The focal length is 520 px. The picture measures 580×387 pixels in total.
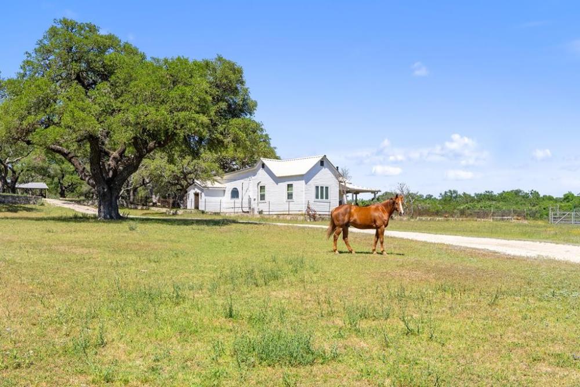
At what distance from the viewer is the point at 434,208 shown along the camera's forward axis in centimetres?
5825

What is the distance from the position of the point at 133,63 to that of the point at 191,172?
2828 cm

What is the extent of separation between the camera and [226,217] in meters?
50.0

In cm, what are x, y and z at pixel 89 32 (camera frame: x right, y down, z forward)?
(-1307, -1050, 3403)

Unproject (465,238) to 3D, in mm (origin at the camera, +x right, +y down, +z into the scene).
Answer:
(9441, 2419, 28078)

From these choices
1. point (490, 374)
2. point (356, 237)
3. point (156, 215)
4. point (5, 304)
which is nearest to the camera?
point (490, 374)

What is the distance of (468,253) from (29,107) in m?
25.5

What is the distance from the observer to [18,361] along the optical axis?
6.36m

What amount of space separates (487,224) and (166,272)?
1525 inches

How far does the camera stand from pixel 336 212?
17.6 m

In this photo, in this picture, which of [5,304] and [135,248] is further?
[135,248]

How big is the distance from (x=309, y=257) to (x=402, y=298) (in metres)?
6.54

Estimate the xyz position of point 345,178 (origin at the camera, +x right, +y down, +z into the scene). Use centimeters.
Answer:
(625, -174, 5891)

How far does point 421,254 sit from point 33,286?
12337mm

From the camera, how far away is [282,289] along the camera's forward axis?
11.0 meters

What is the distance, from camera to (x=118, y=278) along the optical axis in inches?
470

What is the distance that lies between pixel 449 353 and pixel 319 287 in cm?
462

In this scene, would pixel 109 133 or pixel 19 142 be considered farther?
pixel 19 142

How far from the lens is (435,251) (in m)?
19.5

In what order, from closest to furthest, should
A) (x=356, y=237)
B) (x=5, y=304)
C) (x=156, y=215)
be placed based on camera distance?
1. (x=5, y=304)
2. (x=356, y=237)
3. (x=156, y=215)

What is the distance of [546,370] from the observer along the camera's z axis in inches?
244

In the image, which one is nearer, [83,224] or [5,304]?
[5,304]

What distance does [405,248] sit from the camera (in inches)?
805
